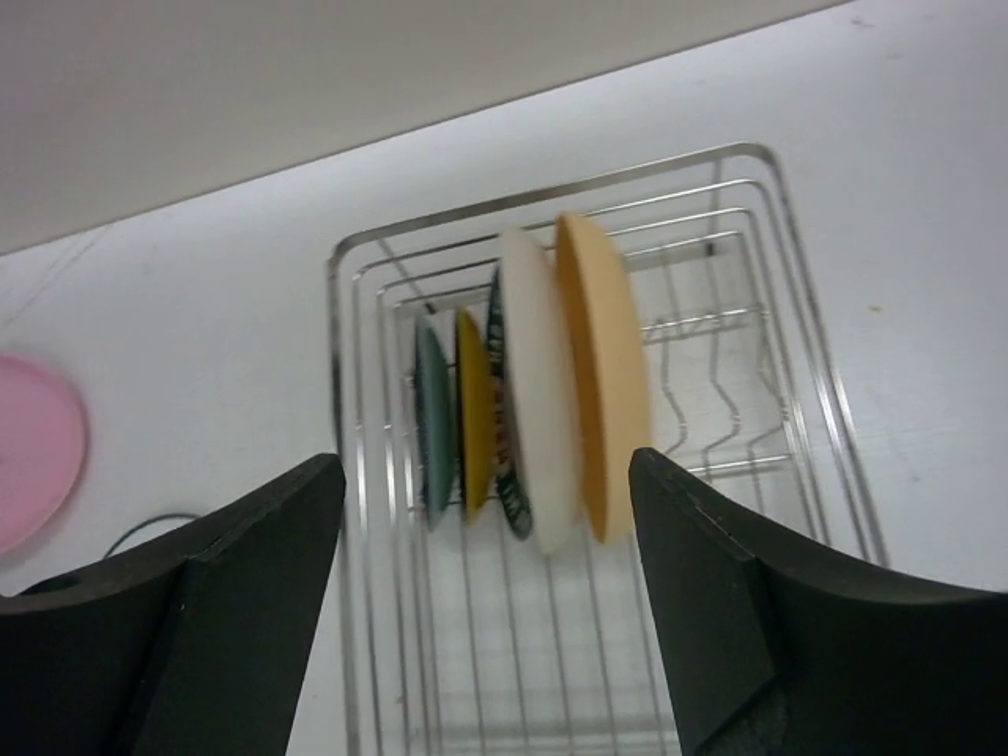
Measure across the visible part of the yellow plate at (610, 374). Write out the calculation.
Real span ≈ 15.6 cm
Edges: (589, 221), (626, 530)
Span in the image = √((626 - 589)² + (530 - 221)²) = 311 px
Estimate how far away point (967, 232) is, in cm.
44.6
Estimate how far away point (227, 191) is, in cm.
62.4
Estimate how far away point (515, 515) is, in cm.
39.0
